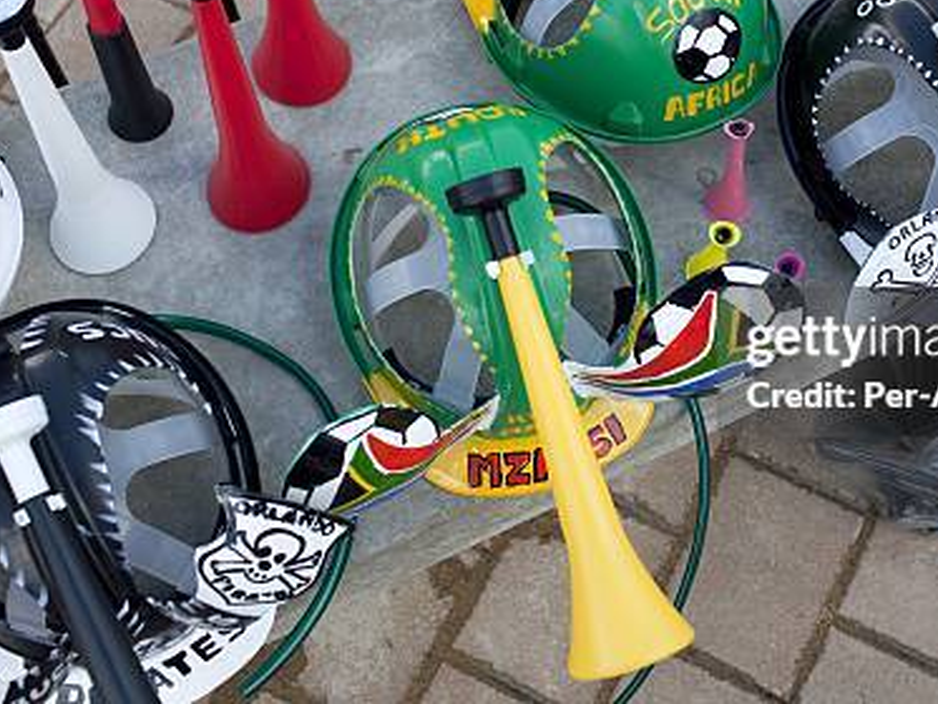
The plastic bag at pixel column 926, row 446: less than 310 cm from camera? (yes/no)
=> yes
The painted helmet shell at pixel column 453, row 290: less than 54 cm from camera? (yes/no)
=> no
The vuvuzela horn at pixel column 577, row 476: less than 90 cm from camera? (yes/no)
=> no
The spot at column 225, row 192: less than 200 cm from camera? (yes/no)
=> yes
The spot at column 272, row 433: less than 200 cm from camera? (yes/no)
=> yes
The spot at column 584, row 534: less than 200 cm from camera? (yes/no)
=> yes
